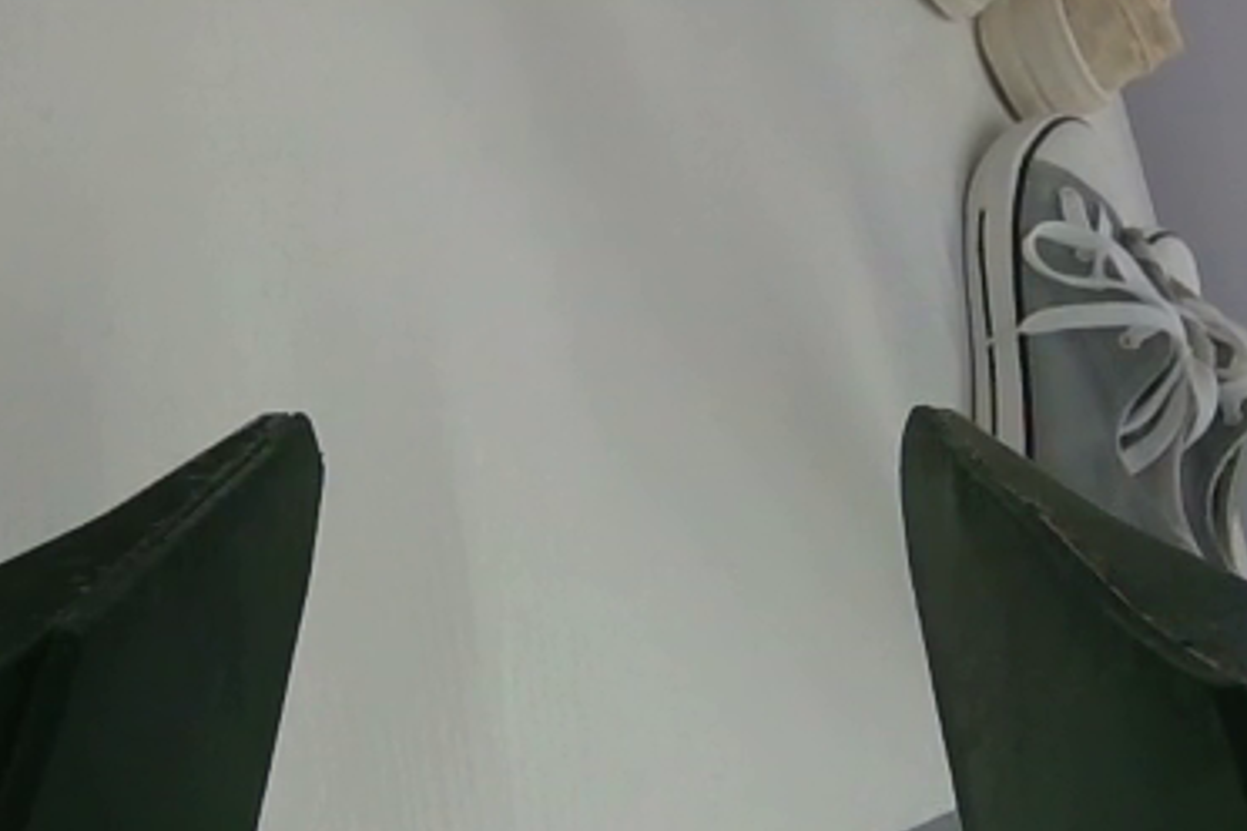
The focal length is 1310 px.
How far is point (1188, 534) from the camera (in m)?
0.536
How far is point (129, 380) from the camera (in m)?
0.292
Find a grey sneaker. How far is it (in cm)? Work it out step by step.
Pixel: (1111, 373)
Endpoints: (970, 199), (1239, 524)
Size in pixels = √((1239 - 970)² + (524 - 199)²) = 422 px
Real size ≈ 19.1 cm
Depth = focal length × real size / size in pixels = 1310 × 19.1 / 422 = 59.3 cm
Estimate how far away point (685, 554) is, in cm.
41.0
